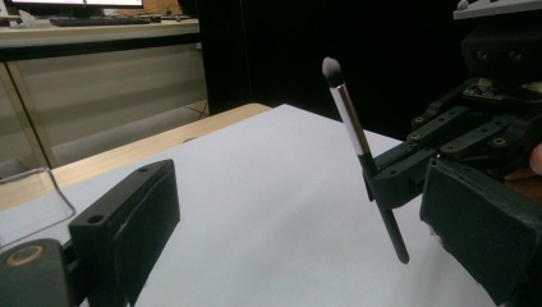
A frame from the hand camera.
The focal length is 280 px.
> Give me the range from the camera to the surface at column 51, row 128. (Unit: millimetres)
approx. 1273 millimeters
> How far off is the surface at column 51, row 128 from the surface at column 487, row 65? (Unit: millimetres)
approx. 1595 millimeters
> Camera-to-surface at column 21, row 150 range? (Unit: millimetres)
approx. 1197 millimeters
> Straight-line distance, the surface at column 247, row 78 to the surface at column 175, row 53? (Unit: millimetres)
approx. 487 millimeters
> How far into the scene is the surface at column 247, row 78, counting from the camera? (Unit: millimetres)
approx. 1533 millimeters
> i need the depth for the surface at column 175, row 53
(Unit: millimetres)
approx. 1645 millimeters
